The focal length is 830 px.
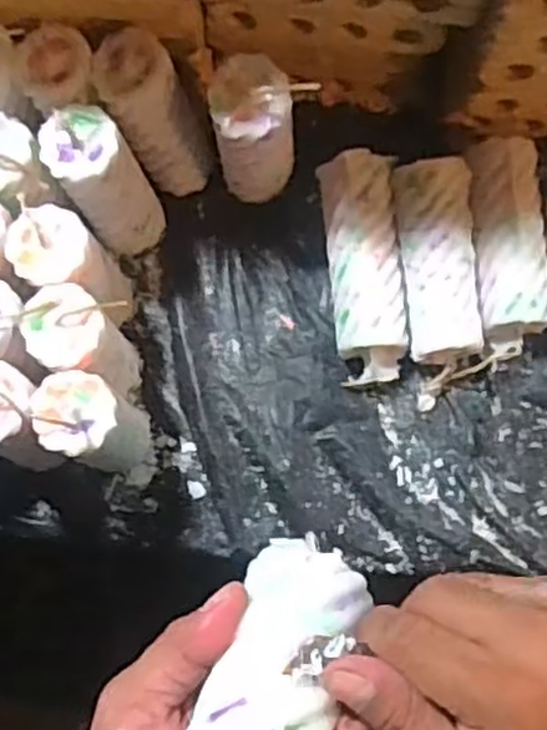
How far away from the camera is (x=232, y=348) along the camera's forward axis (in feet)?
2.111

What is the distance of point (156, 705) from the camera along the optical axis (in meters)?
0.298

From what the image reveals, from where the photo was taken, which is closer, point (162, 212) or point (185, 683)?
point (185, 683)

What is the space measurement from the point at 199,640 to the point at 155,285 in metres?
0.397

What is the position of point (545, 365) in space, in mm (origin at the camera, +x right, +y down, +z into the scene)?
(204, 1, 624)

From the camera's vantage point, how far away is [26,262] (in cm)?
53.7

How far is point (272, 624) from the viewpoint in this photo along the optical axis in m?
0.307

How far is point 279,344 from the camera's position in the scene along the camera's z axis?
2.112ft

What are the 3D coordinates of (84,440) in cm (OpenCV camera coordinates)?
(-11.6, 4.7, 50.3)

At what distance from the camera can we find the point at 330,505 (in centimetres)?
60.8

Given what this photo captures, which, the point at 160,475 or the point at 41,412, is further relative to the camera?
the point at 160,475

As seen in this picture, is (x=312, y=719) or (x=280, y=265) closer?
(x=312, y=719)

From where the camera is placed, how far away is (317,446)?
24.41 inches

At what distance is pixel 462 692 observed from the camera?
10.38 inches

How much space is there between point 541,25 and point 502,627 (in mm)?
370

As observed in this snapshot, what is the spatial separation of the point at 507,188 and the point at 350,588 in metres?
0.379

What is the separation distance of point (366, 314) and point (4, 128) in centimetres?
26.9

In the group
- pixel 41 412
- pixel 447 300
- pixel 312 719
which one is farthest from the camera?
pixel 447 300

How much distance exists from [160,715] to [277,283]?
412 millimetres

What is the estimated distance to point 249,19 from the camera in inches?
23.10

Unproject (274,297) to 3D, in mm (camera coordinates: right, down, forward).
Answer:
(1, -52, 654)

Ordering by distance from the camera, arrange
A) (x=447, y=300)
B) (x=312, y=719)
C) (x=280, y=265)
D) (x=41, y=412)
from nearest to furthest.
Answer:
1. (x=312, y=719)
2. (x=41, y=412)
3. (x=447, y=300)
4. (x=280, y=265)

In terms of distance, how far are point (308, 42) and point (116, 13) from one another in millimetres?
140
